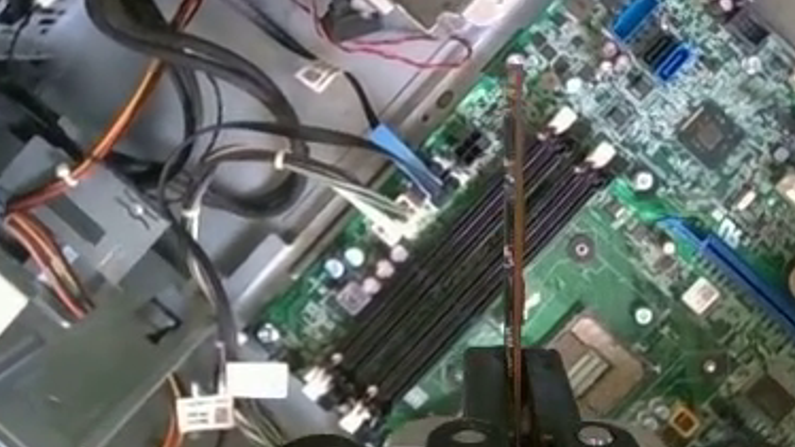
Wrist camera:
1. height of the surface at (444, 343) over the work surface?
Roughly 18 millimeters.
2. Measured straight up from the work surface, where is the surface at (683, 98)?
Roughly 15 millimeters.
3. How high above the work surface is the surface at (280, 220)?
Roughly 0 millimeters.
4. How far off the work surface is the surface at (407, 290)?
Roughly 18 millimeters.
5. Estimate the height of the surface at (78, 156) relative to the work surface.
Roughly 55 millimeters.
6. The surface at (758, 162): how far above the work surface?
Roughly 15 millimeters.
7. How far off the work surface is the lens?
Roughly 366 millimeters.
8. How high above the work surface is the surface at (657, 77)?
Roughly 17 millimeters.
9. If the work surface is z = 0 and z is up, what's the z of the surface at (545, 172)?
Roughly 20 millimeters.
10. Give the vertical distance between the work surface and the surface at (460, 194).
Roughly 16 millimeters.
